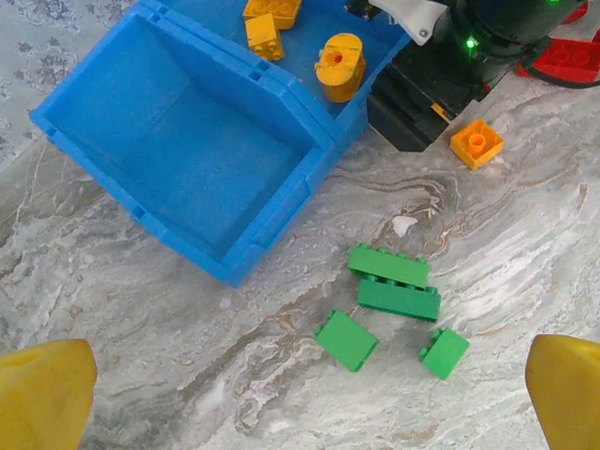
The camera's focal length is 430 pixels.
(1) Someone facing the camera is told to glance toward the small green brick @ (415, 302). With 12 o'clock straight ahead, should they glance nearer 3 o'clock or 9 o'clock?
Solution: 9 o'clock
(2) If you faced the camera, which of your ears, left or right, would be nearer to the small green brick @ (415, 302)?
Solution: left
